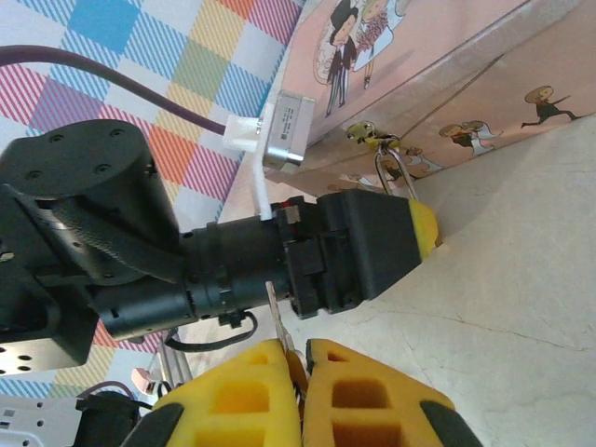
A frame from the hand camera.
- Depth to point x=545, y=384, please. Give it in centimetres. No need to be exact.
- The depth is 17 cm.
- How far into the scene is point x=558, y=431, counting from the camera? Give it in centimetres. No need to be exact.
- It's roughly 16 cm from the lens.
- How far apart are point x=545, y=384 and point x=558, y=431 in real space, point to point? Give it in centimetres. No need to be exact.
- Around 2 cm.
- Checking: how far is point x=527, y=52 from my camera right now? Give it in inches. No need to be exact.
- 6 in or so.
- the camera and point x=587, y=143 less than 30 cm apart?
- Yes.
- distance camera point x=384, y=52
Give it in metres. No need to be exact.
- The camera is 0.22 m from point x=384, y=52.
